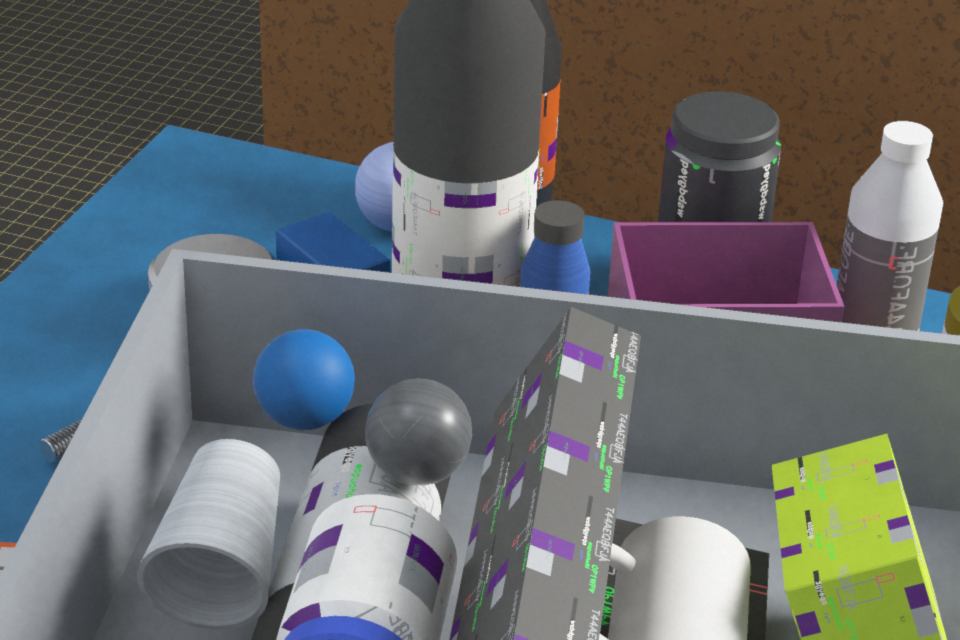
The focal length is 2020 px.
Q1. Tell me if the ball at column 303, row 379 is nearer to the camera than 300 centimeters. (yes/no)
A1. Yes

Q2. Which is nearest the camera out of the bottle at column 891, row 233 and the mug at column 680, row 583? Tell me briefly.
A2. The mug, by the look of it.

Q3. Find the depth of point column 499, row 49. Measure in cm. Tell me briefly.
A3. I'd estimate 114.1 centimeters.

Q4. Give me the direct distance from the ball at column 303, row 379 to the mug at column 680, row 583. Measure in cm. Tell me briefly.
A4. Close to 26.1 centimeters.

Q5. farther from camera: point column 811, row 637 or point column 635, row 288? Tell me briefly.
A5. point column 635, row 288

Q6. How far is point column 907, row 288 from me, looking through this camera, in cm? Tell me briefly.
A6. That's 128.6 centimeters.

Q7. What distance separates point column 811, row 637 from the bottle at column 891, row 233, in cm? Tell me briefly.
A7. roughly 39.3 centimeters

